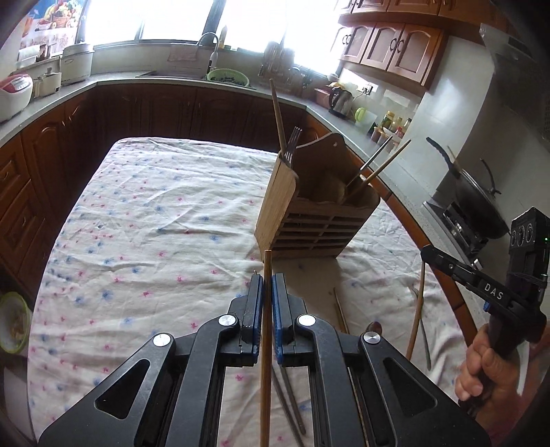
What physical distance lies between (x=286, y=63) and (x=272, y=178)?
1.57 metres

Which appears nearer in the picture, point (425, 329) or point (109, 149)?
point (425, 329)

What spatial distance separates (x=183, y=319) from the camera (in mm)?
203

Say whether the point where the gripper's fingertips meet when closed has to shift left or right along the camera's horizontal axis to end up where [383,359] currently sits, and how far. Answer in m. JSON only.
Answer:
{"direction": "right", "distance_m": 0.038}

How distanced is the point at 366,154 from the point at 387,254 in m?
0.53

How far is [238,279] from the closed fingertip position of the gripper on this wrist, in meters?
0.14

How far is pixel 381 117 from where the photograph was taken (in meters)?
1.22

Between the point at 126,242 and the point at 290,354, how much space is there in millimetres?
267

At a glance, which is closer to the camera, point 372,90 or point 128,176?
point 128,176

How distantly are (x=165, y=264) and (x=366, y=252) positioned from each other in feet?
1.15

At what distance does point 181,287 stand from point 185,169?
0.859 feet

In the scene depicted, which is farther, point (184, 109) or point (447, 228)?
point (184, 109)

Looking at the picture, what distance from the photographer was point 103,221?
0.25 m

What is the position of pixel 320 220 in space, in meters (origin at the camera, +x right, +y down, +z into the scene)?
(0.071, -0.007, 0.261)

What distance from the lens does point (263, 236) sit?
297 mm

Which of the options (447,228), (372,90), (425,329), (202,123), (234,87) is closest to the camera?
(425,329)

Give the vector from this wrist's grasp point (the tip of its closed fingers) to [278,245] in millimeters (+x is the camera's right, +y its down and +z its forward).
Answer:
(19, -9, 148)

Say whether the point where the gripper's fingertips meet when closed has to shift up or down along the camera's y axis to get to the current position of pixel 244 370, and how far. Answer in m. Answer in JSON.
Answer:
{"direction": "down", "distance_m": 0.115}

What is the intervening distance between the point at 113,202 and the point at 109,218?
3.7 cm

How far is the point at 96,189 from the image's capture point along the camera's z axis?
28.6 centimetres

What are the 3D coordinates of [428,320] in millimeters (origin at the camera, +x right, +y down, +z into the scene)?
(324, 188, 293)

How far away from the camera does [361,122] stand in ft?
3.83

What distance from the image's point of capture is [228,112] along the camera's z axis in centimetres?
116.7

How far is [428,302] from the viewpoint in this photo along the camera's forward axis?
1.081 feet

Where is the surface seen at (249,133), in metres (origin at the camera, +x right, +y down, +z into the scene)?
(-0.100, -0.602, 1.291)

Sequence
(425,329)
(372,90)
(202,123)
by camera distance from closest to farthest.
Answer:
(425,329), (202,123), (372,90)

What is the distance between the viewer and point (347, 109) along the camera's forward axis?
129.7 centimetres
